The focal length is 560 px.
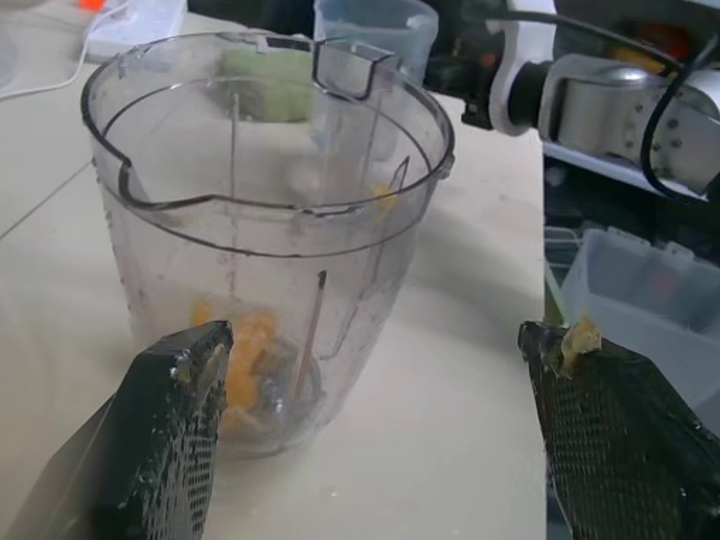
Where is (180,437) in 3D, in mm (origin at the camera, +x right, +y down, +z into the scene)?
(-22, 21, 66)

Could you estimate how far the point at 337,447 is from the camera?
0.299 metres

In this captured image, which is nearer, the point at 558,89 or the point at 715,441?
the point at 715,441

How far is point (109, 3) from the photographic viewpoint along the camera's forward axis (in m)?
0.628

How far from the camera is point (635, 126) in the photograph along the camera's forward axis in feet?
1.164

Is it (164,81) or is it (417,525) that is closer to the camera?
(164,81)

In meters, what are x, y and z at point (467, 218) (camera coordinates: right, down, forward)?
(0.093, -0.045, 0.496)

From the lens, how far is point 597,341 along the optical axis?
0.277 feet

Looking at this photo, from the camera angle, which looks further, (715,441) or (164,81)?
(164,81)

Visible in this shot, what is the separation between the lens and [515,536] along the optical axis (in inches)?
11.02

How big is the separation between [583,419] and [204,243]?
11.9 centimetres

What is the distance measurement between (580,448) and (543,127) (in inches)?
14.12

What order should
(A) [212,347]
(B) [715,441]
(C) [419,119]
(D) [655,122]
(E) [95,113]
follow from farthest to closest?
(D) [655,122], (C) [419,119], (E) [95,113], (A) [212,347], (B) [715,441]

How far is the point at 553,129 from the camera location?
1.317ft

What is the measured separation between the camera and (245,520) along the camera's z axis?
259 mm

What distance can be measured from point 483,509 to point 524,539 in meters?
0.024

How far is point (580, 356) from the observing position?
0.275 feet

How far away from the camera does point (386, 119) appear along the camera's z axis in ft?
0.812

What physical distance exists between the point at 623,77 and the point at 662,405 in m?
0.345

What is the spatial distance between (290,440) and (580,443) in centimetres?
22.0

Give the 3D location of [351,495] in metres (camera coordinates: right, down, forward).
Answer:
(-0.005, 0.116, 0.280)

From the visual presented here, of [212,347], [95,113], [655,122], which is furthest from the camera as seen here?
[655,122]

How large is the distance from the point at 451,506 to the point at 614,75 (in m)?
0.281
